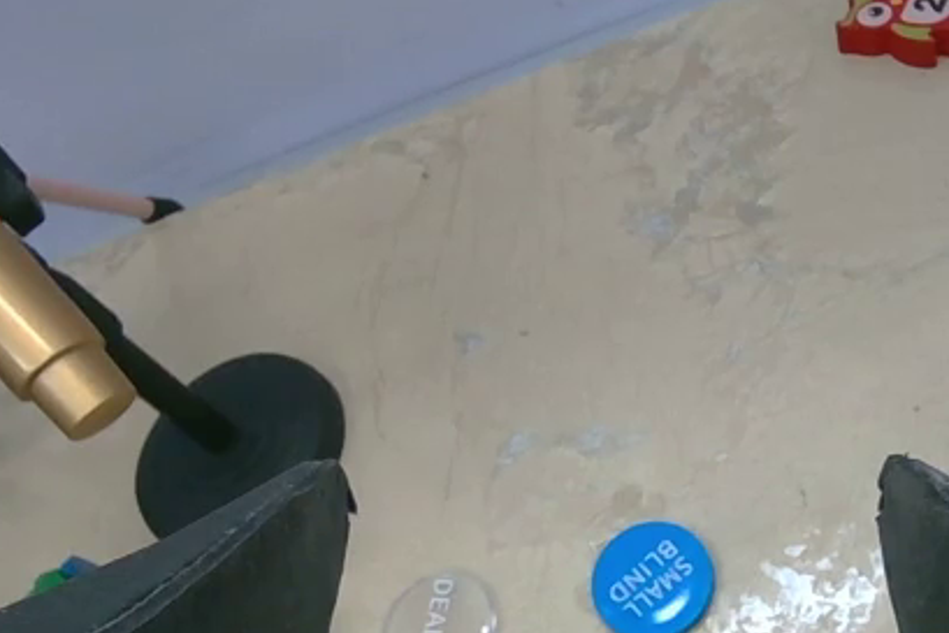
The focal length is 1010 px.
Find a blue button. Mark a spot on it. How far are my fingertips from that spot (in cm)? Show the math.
Where the fingertips would meet: at (602, 537), depth ≈ 14.8 cm
Blue button: at (655, 564), depth ≈ 40.6 cm
Ahead = object depth − fingertip depth = 40.6 − 14.8 = 25.8 cm
Right of the fingertips ≈ 1.8 cm
Down from the fingertips ≈ 5.6 cm
Distance = √(ahead² + right² + down²) = √(25.8² + 1.8² + 5.6²) = 26.5 cm
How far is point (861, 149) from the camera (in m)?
0.498
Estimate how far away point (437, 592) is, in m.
0.430
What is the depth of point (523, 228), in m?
0.534
